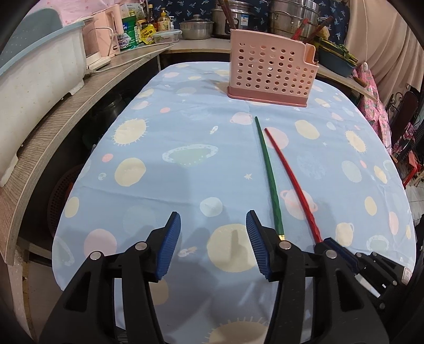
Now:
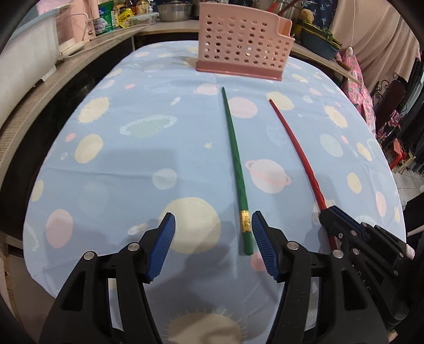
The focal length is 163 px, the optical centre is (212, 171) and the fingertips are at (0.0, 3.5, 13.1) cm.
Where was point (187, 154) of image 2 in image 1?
[230, 184]
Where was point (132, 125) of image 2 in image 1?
[174, 152]
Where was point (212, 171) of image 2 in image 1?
[252, 200]
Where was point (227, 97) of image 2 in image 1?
[260, 127]
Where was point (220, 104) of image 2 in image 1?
[255, 134]
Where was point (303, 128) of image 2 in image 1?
[327, 156]
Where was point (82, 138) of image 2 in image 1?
[121, 160]
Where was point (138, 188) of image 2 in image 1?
[186, 215]
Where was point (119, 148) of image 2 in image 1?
[163, 174]
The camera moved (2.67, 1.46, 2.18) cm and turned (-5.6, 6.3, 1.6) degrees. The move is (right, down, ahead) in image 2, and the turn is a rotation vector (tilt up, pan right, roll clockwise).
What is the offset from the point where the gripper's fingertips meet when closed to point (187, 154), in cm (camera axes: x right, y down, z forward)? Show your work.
In image 1: (230, 184)
Lens distortion: small
Without the rotation = (230, 184) rotated by (5.6, -6.3, -1.6) degrees = (212, 168)
Shift in x = 212 - 187 = 25 px
Pixels from centre = 212 - 212 = 0 px
Depth = (focal length × move right - pixels from centre × move ahead) / shift = (163 × 2.67 - 0 × 2.18) / 25 = (435.21 - 0) / 25 = 435.21 / 25 = 17.4 cm
Right of the camera = (x - centre x) × depth / focal length = (187 - 212) × 17.4 / 163 = -2.7 cm
Down from the camera = (y - centre y) × depth / focal length = (154 - 171) × 17.4 / 163 = -1.8 cm
From the fingertips = (right, down, depth) - fingertips = (-2.7, -1.8, 17.4) - (0.0, 3.5, 13.1) = (-2.7, -5.3, 4.3) cm
Between the fingers? no
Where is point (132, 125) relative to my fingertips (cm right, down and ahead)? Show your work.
In image 1: (174, 152)
Lens distortion: too large to triangulate
Estimated depth ≈ 19.0 cm
Right of the camera ≈ -10.5 cm
Down from the camera ≈ -6.0 cm
From the fingertips = (right, down, depth) - fingertips = (-10.5, -6.0, 19.0) - (0.0, 3.5, 13.1) = (-10.5, -9.5, 5.9) cm
Between the fingers? no
